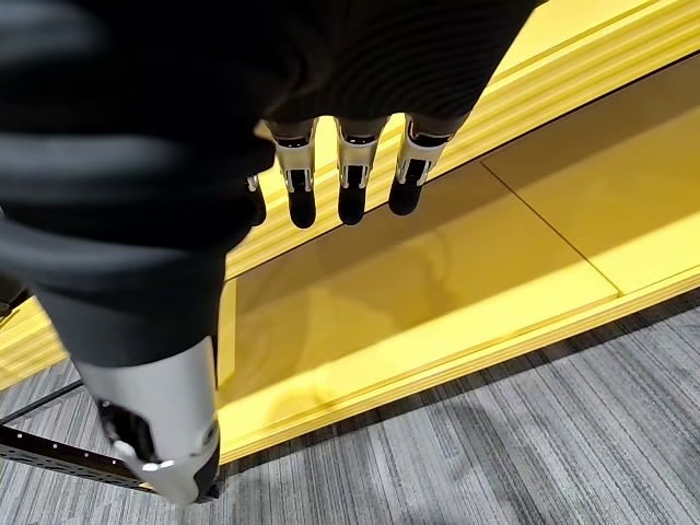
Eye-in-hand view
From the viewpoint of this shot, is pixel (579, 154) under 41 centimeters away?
no
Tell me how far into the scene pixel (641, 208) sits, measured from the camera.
45.8 centimeters
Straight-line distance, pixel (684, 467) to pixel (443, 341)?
33.3 centimeters
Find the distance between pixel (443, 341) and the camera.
48.6 centimeters
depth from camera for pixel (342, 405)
50.8 centimeters
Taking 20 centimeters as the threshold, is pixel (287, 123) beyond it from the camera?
no
